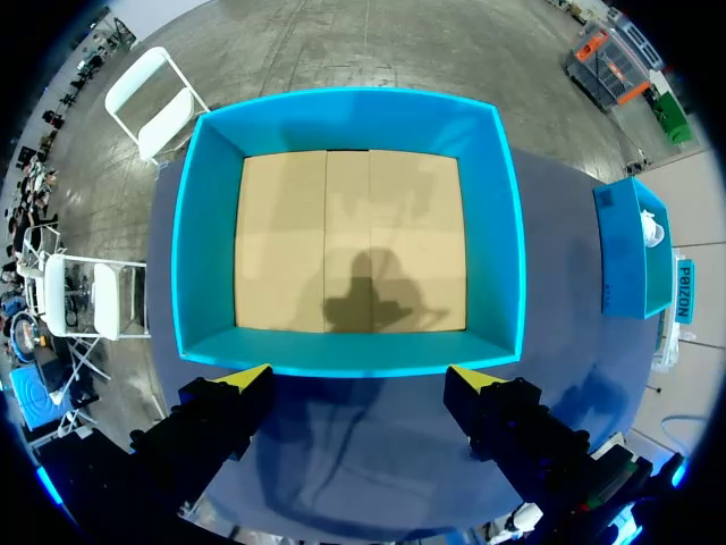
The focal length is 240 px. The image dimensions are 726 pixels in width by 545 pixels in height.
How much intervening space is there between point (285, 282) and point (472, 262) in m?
0.272

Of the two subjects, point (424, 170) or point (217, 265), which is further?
point (424, 170)

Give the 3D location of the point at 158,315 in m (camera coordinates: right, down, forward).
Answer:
(-0.396, 0.072, 0.341)

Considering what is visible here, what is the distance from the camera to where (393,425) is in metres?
0.344

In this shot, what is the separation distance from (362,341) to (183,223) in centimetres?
26.2

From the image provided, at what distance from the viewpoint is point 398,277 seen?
338mm

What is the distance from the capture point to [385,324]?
0.338 metres

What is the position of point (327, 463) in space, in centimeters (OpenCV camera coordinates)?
(-6.2, 34.3, 34.4)

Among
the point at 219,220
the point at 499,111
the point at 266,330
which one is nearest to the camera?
the point at 219,220

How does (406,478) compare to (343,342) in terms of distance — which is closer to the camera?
(343,342)

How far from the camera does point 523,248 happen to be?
206 millimetres

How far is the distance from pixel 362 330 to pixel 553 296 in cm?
36.3

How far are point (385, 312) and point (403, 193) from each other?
0.177 metres

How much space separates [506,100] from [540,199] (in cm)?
154.4

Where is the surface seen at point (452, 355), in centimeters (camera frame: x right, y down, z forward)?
(9.4, 8.0, 22.6)

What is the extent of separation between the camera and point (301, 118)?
0.819ft

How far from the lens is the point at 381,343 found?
0.940ft

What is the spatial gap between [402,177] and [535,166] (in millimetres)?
297

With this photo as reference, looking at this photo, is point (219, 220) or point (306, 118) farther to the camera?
point (219, 220)

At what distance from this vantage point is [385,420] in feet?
1.129

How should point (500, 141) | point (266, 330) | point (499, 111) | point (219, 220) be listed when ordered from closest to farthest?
point (500, 141), point (219, 220), point (266, 330), point (499, 111)

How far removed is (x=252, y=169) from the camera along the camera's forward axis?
334 mm

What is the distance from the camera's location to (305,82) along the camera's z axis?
1.122m
